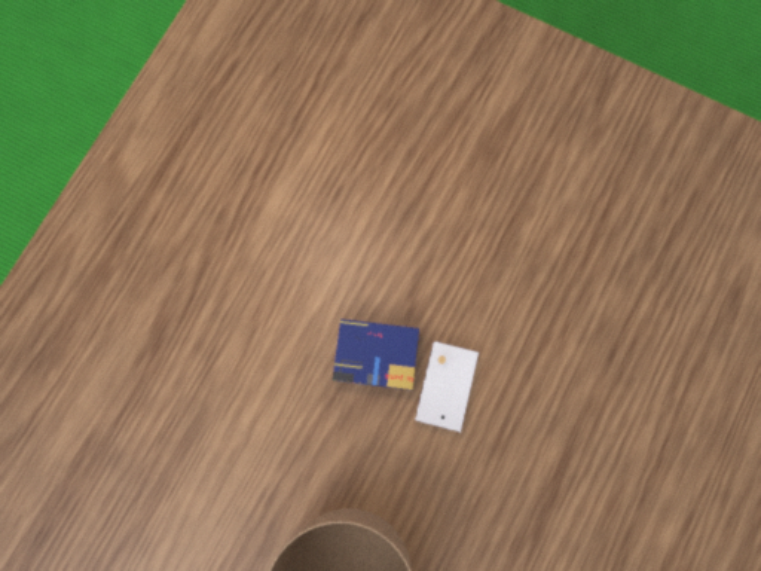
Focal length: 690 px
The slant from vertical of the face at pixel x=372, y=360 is 90°.
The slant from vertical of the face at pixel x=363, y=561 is 90°.
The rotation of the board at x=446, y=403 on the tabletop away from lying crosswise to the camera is 76°.
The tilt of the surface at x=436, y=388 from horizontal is 1°.
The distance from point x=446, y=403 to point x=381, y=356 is 10 centimetres.
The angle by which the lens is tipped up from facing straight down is 12°.
